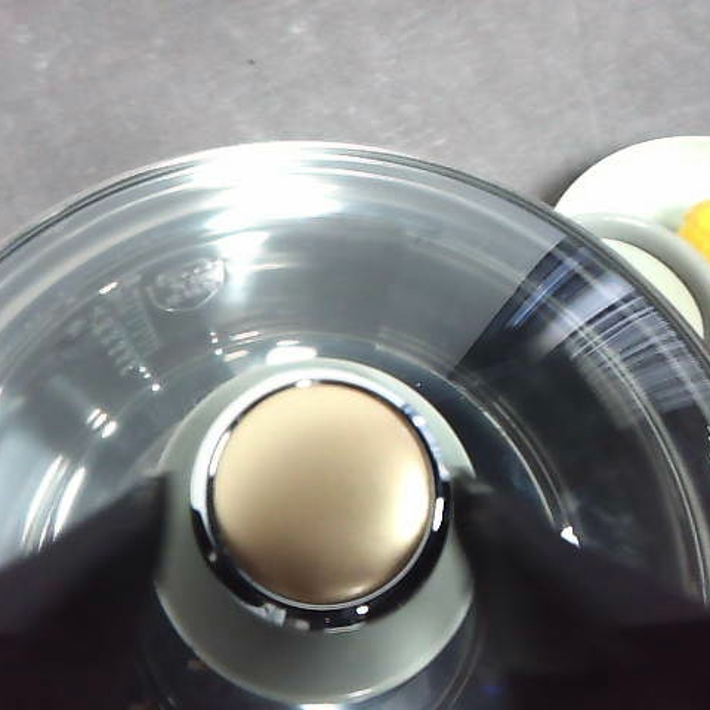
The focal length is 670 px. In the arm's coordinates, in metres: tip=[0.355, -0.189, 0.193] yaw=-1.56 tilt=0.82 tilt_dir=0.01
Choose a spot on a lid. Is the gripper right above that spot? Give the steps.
Lid: at (216, 266)
Going straight down, the gripper lands at: (311, 491)
Error right in the picture: about -0.028 m
Error up in the picture: about 0.082 m
Picture right, in the arm's axes = (cos(yaw), sin(yaw)) = (cos(-1.56), sin(-1.56)) = (0.011, -1.000)
Picture up, in the arm's axes = (-sin(yaw), cos(yaw)) = (1.000, 0.011)
Move = error right * picture right + error up * picture up = -0.028 * (0.011, -1.000) + 0.082 * (1.000, 0.011) = (0.082, 0.029) m
Target = tip + move = (0.355, -0.189) + (0.082, 0.029) = (0.437, -0.160) m
Distance to move = sqrt(0.082^2 + 0.029^2) = 0.087 m
Lined up (within 0.02 m)? 0.087 >= 0.02, so no
